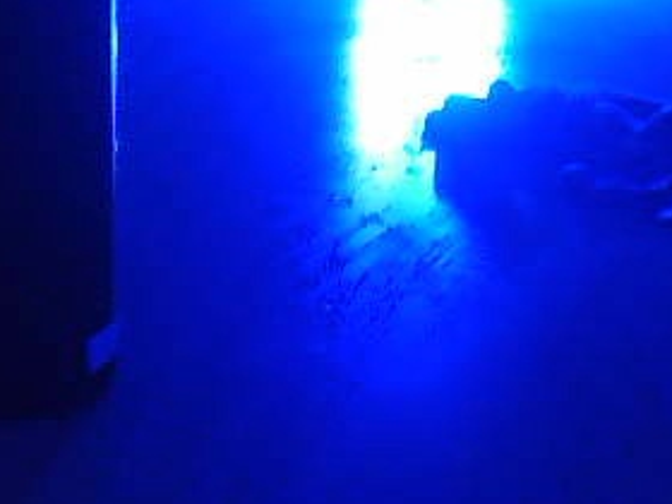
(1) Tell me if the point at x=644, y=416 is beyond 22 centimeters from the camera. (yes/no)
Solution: yes
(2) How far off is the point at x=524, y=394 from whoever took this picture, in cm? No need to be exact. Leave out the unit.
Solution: 44
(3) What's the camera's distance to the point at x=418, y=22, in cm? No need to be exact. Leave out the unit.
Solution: 102
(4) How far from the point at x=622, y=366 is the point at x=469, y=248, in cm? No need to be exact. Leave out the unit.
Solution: 13
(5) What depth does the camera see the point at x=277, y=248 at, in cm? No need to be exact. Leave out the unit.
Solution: 56
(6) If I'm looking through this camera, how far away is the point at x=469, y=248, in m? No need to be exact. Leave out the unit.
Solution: 0.57
